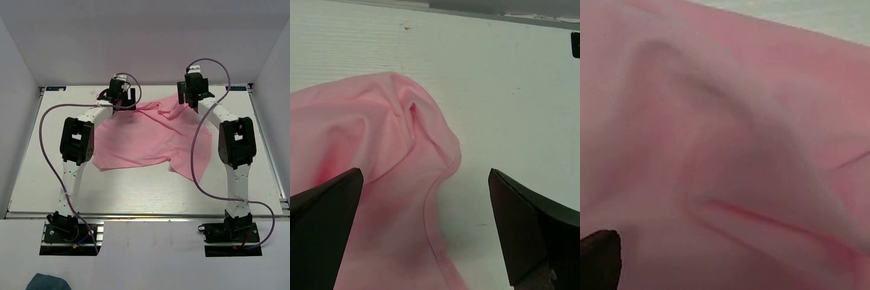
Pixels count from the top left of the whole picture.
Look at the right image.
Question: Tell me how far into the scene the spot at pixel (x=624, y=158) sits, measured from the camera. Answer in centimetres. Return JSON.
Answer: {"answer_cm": 17}

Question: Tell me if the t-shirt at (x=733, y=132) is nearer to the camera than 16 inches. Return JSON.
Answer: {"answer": true}

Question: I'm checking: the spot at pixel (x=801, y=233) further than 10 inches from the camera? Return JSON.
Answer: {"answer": false}

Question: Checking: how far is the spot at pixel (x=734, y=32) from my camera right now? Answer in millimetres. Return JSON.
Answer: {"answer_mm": 176}

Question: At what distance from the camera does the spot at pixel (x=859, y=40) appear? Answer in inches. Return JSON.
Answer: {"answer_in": 7}

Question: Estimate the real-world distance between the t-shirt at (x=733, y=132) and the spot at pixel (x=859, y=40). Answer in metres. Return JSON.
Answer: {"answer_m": 0.06}

